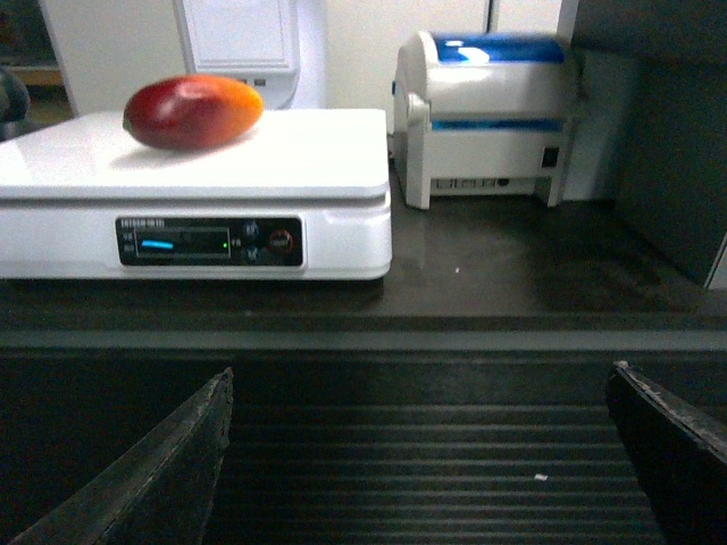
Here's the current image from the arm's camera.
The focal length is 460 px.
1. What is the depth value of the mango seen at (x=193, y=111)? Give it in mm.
355 millimeters
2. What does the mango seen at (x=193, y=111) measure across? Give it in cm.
6.0 centimeters
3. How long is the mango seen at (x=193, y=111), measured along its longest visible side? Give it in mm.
115 millimeters
